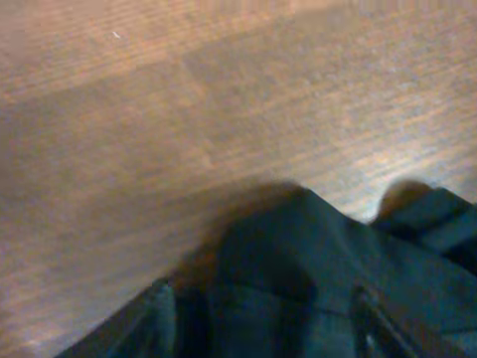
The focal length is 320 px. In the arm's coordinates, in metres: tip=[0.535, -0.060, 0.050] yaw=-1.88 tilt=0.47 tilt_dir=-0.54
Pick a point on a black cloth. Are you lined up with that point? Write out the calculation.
Black cloth: pixel (293, 258)
Where the gripper would land: (250, 258)
Error right in the image ≈ 0.019 m
Error up in the image ≈ 0.000 m
Image right, in the arm's axes = (cos(yaw), sin(yaw)) = (cos(-1.88), sin(-1.88)) = (-0.304, -0.953)
Image up, in the arm's axes = (-sin(yaw), cos(yaw)) = (0.953, -0.304)
Move = error right × image right + error up × image up = 0.019 × (-0.304, -0.953) + 0.000 × (0.953, -0.304) = (-0.006, -0.018) m
Target = tip + move = (0.535, -0.060) + (-0.006, -0.018) = (0.529, -0.078) m
Length of the move = √((-0.006)² + (-0.018)²) = 0.019 m
Lined up (within 0.02 m)? 0.019 < 0.02, so yes
